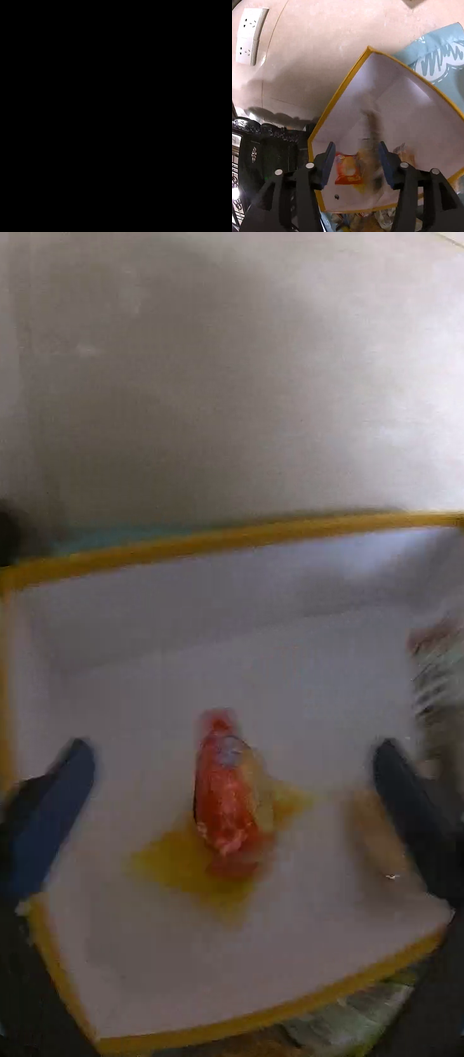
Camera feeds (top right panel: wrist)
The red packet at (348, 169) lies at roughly 22.5cm from the camera.
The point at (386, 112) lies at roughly 24.8cm from the camera.
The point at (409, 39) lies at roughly 19.1cm from the camera.
